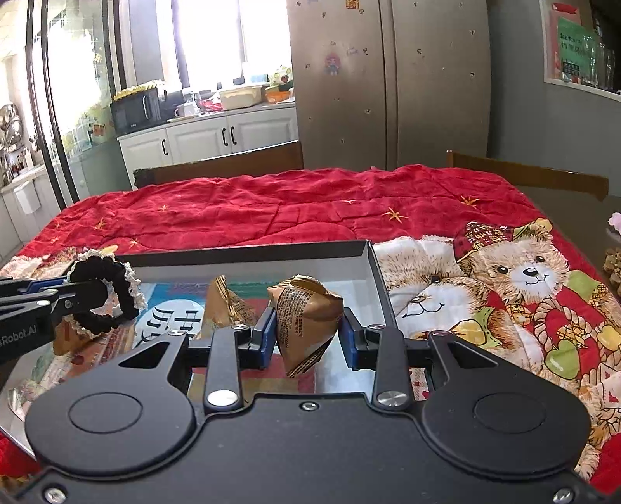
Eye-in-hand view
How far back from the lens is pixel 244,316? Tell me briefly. Roughly 18.2 centimeters from the viewpoint.
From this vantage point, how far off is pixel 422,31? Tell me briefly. Approximately 91.8 centimeters.
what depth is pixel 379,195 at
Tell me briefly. 39.4 centimeters.
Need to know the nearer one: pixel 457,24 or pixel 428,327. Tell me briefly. Pixel 428,327, it seems.
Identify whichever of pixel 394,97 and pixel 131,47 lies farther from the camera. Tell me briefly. I think pixel 131,47.
